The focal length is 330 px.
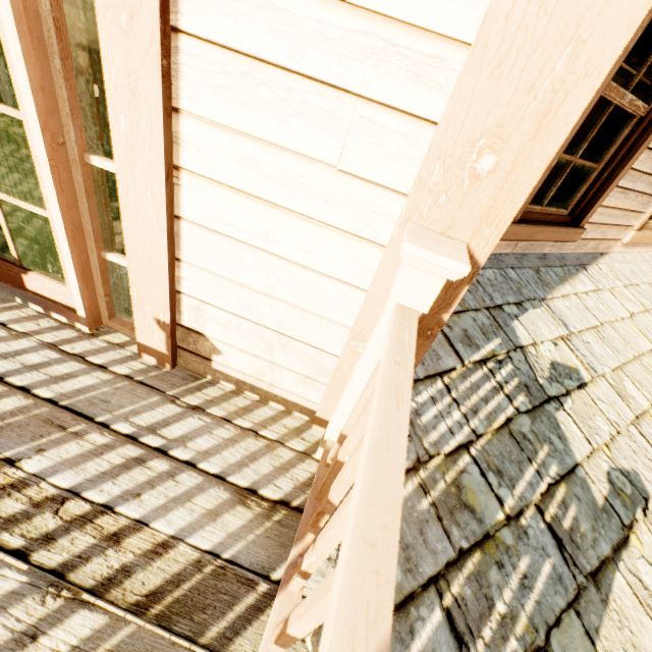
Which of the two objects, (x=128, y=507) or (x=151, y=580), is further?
(x=128, y=507)

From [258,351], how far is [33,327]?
44.0 inches

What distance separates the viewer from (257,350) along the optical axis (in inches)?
55.3

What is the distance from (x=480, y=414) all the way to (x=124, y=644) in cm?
150

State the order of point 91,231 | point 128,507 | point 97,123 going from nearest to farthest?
point 128,507 < point 97,123 < point 91,231

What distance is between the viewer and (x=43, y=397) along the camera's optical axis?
132 centimetres

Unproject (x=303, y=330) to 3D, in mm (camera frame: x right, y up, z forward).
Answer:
(-89, -18, 1272)

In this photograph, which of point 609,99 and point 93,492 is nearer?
point 93,492

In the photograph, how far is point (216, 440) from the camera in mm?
1377

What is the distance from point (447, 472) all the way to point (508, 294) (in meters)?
1.51

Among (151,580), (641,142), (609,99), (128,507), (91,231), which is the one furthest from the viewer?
(641,142)

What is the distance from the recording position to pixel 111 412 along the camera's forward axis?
135cm

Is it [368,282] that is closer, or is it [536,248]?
[368,282]

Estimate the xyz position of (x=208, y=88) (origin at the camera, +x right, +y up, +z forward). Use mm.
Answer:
(-320, 647, 887)

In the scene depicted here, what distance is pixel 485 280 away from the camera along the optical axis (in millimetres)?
2279

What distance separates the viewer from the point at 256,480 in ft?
4.26

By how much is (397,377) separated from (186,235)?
926 millimetres

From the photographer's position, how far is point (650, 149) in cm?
269

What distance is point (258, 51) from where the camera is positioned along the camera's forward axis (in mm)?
811

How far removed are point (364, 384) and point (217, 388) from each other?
808mm

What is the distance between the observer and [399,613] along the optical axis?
0.96 meters

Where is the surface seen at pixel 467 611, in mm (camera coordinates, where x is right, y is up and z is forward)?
(448, -907, 1035)

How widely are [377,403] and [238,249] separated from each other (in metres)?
0.79
